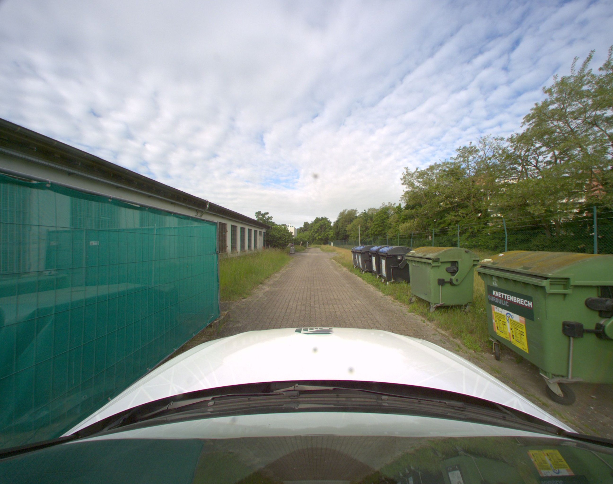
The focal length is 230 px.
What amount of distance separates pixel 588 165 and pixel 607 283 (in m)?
18.0

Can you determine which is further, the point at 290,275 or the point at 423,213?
the point at 423,213

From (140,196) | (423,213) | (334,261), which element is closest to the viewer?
(140,196)

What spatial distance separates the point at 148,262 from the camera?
8.32ft

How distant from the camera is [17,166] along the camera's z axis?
5.24 metres

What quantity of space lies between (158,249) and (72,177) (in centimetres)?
643

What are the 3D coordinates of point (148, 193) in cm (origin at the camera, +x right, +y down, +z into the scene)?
(-667, -192, 944)

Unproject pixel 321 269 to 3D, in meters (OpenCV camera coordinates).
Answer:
(0.68, 1.83, 14.95)

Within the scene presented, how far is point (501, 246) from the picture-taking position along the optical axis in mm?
24376

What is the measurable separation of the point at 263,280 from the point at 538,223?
24560 mm

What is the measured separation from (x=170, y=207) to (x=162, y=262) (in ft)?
31.3

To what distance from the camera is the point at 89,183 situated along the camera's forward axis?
687 centimetres

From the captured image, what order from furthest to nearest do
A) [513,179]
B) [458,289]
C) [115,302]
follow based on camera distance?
[513,179] → [458,289] → [115,302]

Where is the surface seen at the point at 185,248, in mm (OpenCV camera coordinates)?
(-1822, 109, 3341)

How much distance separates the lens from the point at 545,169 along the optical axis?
14.8 metres

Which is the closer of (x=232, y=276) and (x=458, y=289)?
(x=458, y=289)

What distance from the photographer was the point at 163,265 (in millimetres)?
2814

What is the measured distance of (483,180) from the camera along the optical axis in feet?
92.6

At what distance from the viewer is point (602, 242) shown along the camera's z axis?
52.4ft

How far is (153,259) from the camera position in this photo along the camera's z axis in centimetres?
262

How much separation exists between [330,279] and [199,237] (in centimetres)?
714

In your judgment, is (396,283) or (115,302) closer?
(115,302)

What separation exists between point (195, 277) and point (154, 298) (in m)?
0.99
